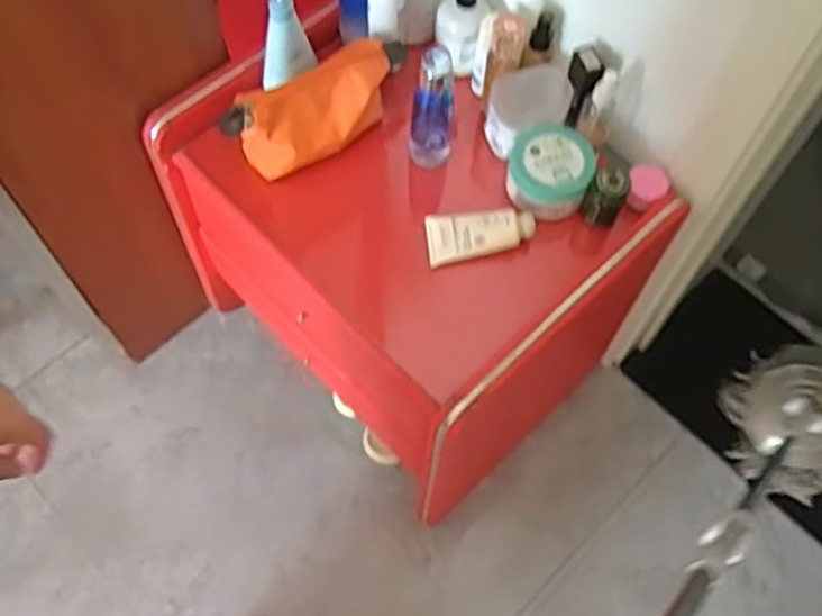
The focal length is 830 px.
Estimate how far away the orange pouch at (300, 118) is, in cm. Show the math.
Endpoints: (224, 133), (406, 48)
Physical size ≈ 23.4 cm
Apparent size = √((406 - 224)² + (133 - 48)²) = 201 px
Depth = focal length × physical size / apparent size = 830 × 23.4 / 201 = 96.6 cm
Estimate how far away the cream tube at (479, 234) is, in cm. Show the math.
Endpoints: (426, 242), (535, 227)
Physical size ≈ 12.5 cm
Apparent size = √((535 - 426)² + (242 - 227)²) = 110 px
Depth = focal length × physical size / apparent size = 830 × 12.5 / 110 = 94.3 cm
